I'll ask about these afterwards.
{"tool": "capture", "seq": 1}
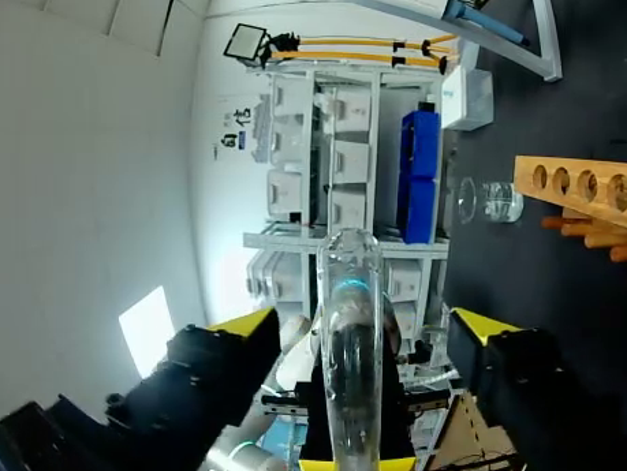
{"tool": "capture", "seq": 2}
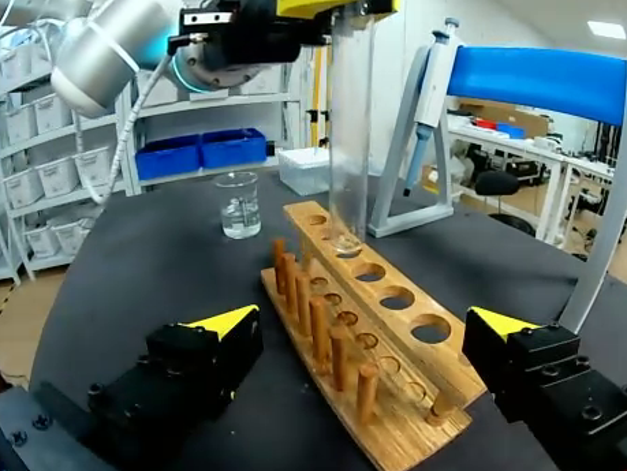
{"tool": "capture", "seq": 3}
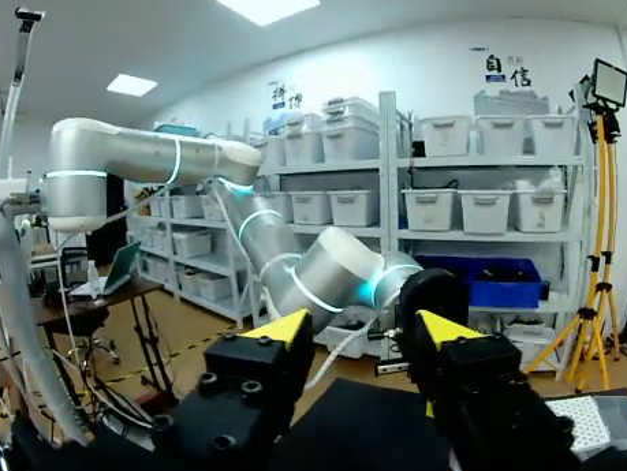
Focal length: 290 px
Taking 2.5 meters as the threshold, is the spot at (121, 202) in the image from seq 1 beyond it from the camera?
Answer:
no
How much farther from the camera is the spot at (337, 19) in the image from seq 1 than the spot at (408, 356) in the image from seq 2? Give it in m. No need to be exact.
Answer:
1.8 meters
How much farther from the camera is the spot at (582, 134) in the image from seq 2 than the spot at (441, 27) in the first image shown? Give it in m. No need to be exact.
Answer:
3.2 meters
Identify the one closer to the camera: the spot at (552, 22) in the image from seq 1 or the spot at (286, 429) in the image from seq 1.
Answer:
the spot at (552, 22) in the image from seq 1
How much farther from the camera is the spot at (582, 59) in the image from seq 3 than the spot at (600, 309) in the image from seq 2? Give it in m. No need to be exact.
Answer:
0.9 meters
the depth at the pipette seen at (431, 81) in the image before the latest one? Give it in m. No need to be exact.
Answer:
0.3 meters
